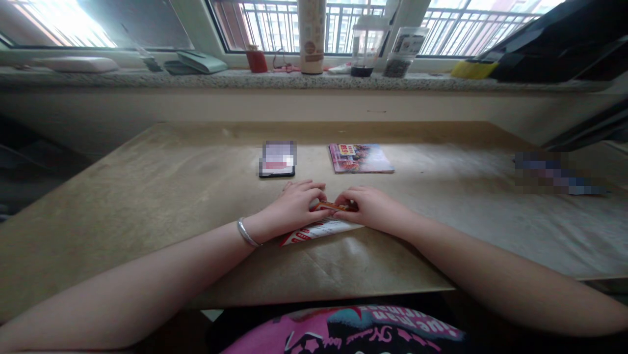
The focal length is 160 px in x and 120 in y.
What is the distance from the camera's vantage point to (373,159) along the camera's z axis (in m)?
0.400

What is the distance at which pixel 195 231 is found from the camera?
0.253m

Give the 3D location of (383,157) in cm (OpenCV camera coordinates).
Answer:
(16.8, -7.0, 40.6)

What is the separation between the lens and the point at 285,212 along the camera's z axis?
22.2 cm

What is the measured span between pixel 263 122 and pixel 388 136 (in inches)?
16.70

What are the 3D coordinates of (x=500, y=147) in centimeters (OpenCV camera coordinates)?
(52.3, -11.7, 45.3)

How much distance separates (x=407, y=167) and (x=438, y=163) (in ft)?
0.286

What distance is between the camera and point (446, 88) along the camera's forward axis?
45.0 cm

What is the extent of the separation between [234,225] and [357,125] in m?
0.538

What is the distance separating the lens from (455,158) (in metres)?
0.410

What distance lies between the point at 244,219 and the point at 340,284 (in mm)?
168

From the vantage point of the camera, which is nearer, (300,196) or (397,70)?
(300,196)

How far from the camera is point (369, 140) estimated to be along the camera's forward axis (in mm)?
465

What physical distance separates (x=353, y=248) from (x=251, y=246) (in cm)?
14.6

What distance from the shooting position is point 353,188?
11.11 inches

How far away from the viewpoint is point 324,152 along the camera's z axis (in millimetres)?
418

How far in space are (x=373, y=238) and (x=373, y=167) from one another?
21.0 centimetres

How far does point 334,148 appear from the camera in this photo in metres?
0.432

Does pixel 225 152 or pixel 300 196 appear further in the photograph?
pixel 225 152

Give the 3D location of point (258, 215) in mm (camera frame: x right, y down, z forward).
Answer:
(-81, 68, 213)

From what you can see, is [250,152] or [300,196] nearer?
[300,196]
